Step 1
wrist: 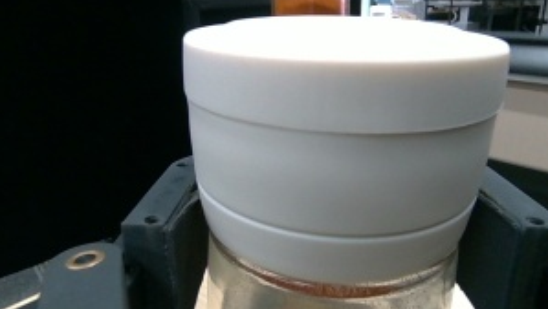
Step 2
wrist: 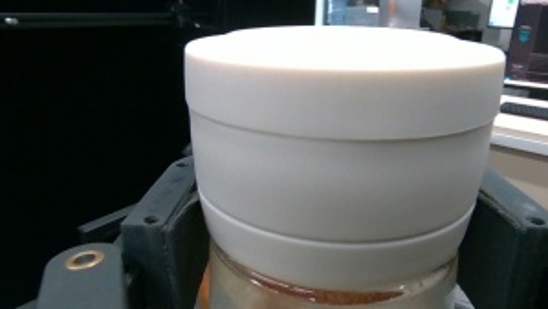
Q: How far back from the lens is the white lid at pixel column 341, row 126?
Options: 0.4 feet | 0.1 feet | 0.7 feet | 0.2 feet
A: 0.2 feet
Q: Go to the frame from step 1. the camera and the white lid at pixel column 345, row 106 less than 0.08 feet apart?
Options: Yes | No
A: No
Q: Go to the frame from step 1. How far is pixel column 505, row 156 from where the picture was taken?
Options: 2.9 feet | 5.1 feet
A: 5.1 feet
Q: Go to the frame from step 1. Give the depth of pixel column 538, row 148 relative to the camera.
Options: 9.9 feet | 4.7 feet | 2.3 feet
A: 4.7 feet
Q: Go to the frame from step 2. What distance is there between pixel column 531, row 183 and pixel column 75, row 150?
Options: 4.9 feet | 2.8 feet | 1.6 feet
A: 4.9 feet
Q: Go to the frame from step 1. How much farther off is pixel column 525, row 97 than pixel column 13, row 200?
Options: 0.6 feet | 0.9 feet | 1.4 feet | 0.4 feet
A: 0.9 feet
